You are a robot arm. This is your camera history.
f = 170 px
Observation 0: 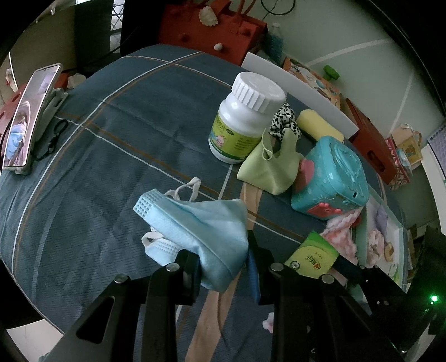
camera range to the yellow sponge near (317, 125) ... 26.4 cm
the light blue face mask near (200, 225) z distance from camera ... 10.2 cm
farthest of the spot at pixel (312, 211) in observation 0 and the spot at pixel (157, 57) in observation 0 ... The spot at pixel (157, 57) in observation 0
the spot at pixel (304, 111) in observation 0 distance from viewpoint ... 27.7 cm
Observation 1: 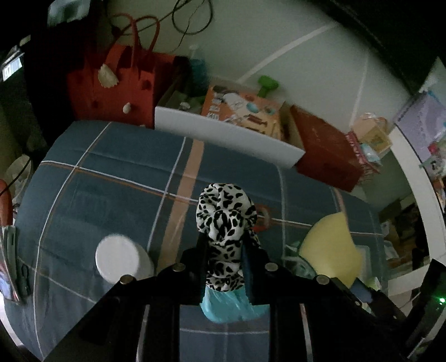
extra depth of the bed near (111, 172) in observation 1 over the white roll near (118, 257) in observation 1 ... 13.4 cm
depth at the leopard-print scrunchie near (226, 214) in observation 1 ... 11.6 cm
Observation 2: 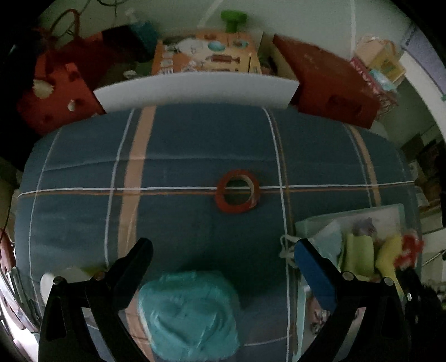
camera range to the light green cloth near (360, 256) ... 16.9 cm
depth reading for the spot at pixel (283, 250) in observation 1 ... 29.9 cm
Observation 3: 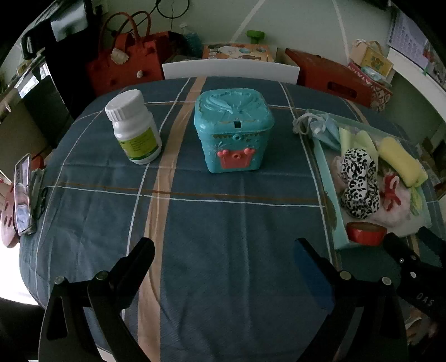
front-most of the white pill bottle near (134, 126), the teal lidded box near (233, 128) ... The teal lidded box
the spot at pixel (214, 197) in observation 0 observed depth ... 18.0 cm
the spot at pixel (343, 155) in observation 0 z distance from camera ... 15.6 cm
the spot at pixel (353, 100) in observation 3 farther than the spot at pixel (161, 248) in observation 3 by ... 26.2 cm
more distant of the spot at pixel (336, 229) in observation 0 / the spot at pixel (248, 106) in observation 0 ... The spot at pixel (336, 229) in observation 0
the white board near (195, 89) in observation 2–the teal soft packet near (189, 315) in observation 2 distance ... 32.1 cm
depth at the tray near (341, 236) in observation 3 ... 15.1 cm
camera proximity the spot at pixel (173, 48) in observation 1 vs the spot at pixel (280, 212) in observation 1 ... The spot at pixel (280, 212) in observation 1
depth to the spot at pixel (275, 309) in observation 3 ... 13.8 cm
